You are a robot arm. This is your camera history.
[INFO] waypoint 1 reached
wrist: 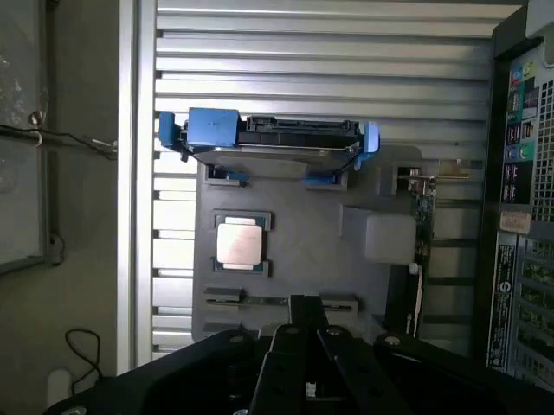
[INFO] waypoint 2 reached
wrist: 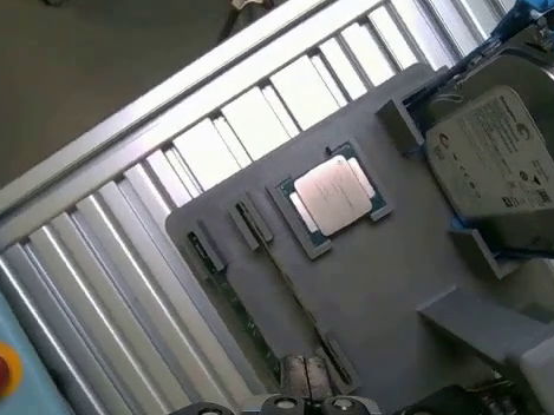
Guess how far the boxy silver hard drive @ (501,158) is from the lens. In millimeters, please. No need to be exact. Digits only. 228
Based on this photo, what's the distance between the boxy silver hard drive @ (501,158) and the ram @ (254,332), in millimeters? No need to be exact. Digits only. 185
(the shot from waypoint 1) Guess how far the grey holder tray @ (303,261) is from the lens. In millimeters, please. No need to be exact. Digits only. 335
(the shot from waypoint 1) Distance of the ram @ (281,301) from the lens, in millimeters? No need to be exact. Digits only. 336
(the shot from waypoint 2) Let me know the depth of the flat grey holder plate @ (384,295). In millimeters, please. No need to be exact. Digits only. 312
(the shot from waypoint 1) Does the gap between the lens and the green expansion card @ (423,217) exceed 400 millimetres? No
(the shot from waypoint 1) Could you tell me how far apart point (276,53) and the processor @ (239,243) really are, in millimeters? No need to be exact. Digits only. 188
